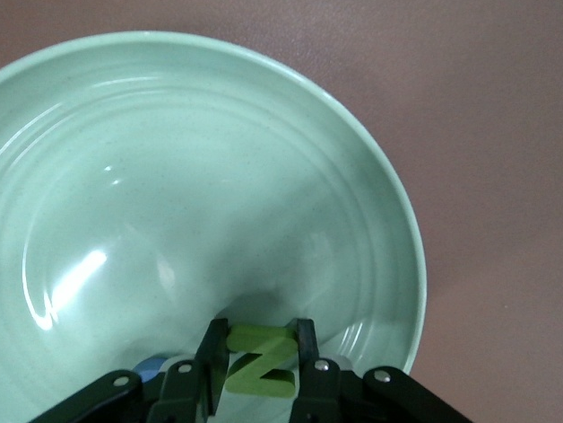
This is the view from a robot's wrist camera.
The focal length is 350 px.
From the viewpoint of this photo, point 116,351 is 16 centimeters away.
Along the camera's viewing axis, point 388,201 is 13 centimeters out.
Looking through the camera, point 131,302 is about 15 centimeters away.
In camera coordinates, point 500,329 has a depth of 17 centimeters.
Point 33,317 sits 15 centimeters from the camera.
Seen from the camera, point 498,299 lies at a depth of 17 centimeters.
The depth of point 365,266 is 15 centimeters.
